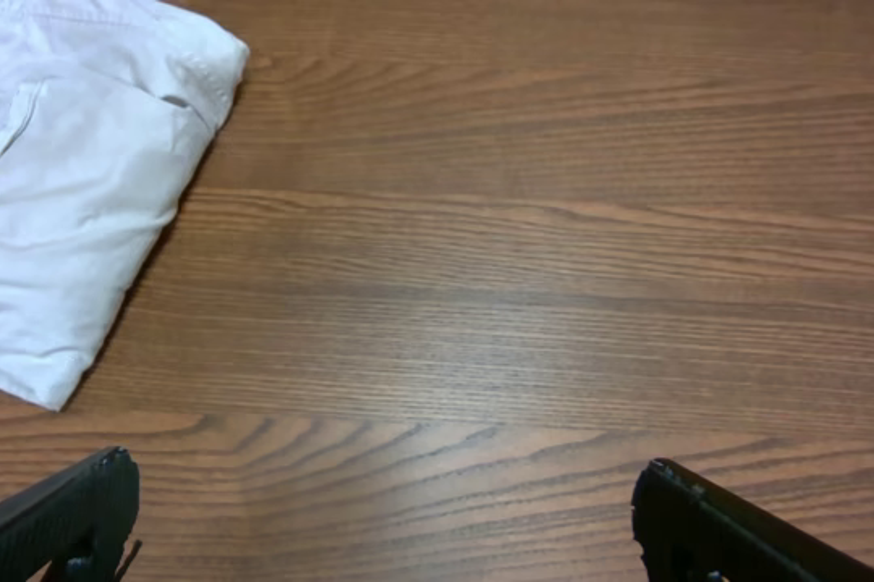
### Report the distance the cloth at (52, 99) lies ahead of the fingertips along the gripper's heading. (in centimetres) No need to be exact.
29

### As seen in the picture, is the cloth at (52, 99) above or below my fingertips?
above

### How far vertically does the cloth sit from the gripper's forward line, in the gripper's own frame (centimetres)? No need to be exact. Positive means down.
-4

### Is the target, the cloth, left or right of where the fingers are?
left

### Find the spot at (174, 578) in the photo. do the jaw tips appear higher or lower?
higher

